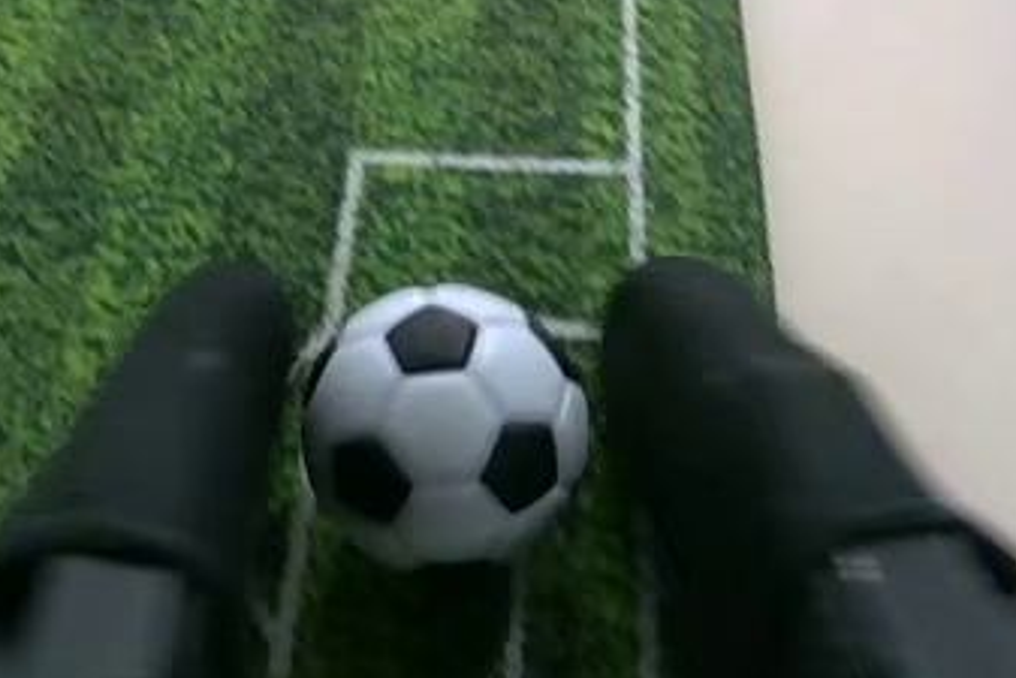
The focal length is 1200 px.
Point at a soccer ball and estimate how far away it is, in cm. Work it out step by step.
Pixel: (441, 399)
Edge pixels: (302, 438), (584, 412)
Size in the image = √((584 − 302)² + (438 − 412)²) = 283 px
Actual size ≈ 2.1 cm
Depth = focal length × actual size / size in the image = 1200 × 2.1 / 283 = 8.9 cm
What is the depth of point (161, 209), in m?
0.127
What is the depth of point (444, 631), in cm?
8.8
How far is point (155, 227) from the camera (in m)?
0.126
